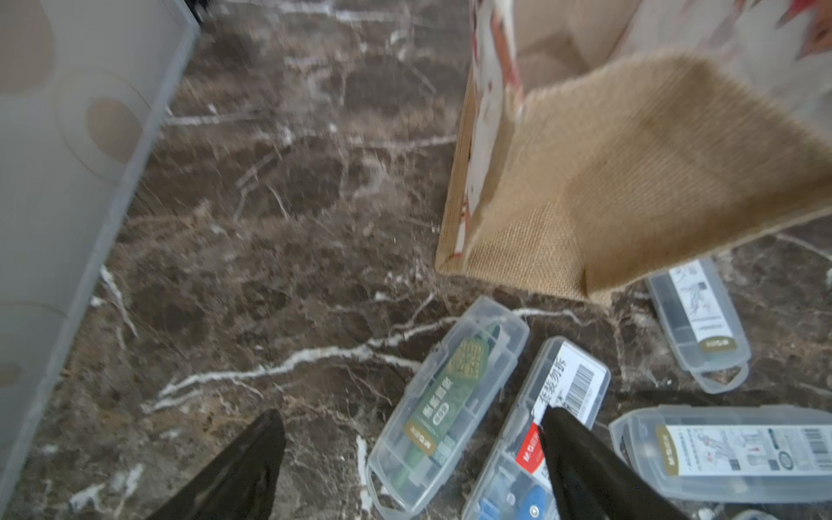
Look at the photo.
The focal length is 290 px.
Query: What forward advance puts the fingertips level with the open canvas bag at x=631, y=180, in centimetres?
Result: 7.4cm
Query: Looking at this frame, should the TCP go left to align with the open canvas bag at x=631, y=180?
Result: no
